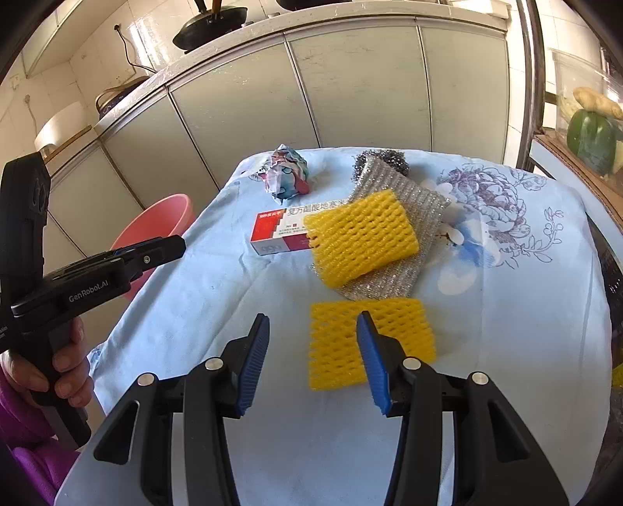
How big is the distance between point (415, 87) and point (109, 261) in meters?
0.84

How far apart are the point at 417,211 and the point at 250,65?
0.67 meters

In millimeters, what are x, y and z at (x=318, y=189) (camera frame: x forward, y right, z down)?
(291, 7, -84)

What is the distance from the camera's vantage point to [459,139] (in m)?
0.69

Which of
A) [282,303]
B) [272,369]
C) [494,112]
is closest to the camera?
[272,369]

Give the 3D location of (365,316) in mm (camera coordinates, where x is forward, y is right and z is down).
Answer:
(113, 26, 29)

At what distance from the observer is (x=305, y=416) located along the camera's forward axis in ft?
0.44

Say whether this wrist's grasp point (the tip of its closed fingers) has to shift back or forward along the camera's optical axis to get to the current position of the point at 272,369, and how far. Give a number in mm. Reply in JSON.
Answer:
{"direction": "forward", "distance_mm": 33}

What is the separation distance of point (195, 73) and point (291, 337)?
0.77 meters

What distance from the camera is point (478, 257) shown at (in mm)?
173

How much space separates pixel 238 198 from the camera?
0.33 meters

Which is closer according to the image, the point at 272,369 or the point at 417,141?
the point at 272,369

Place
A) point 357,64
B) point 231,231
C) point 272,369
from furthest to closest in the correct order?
1. point 357,64
2. point 231,231
3. point 272,369

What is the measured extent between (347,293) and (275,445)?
127 mm

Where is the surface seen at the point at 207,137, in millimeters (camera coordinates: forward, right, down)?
(672, -350, -396)

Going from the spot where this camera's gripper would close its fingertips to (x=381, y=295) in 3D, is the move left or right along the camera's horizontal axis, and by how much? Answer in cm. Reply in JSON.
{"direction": "right", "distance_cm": 5.1}

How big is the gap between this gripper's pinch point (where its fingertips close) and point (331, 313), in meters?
0.02

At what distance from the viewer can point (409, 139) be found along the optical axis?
2.324 feet

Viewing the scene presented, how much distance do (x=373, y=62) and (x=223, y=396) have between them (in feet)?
2.60

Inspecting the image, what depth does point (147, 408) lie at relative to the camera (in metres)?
0.05

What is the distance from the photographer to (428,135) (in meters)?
0.69

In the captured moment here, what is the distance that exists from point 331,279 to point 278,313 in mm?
54

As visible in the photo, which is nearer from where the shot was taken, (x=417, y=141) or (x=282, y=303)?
(x=282, y=303)

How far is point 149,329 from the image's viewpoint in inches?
8.39

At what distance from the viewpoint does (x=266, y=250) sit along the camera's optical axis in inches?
9.21

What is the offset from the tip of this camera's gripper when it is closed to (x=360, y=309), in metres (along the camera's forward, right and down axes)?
(0.021, 0.030, -0.003)

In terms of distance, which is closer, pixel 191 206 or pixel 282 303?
pixel 282 303
